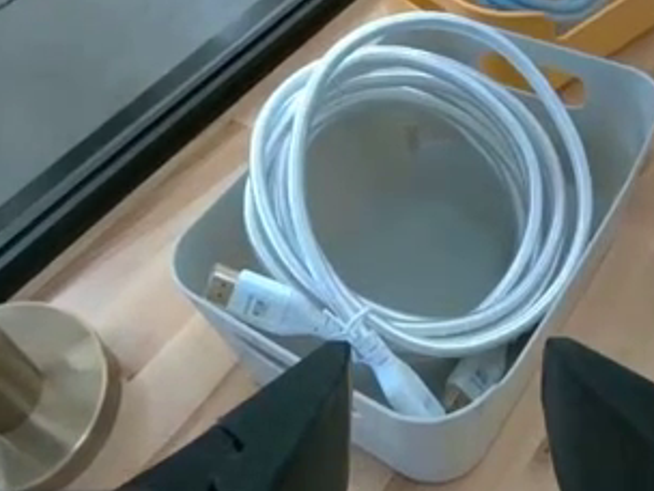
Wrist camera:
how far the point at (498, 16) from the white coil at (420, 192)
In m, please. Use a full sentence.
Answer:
The straight-line distance between the point at (498, 16) and the white coil at (420, 192) is 0.10 metres.
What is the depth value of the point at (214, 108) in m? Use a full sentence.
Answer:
The point at (214, 108) sits 0.47 metres from the camera.
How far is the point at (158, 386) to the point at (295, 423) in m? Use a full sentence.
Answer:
The point at (158, 386) and the point at (295, 423) are 0.29 metres apart.
